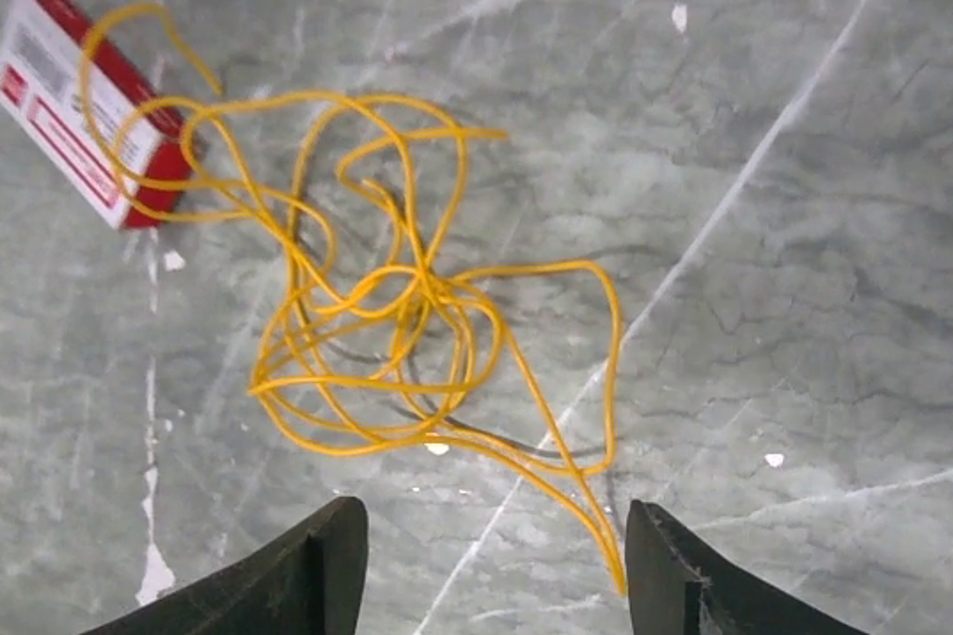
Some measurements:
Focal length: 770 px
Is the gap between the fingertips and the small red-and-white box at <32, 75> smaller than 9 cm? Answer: No
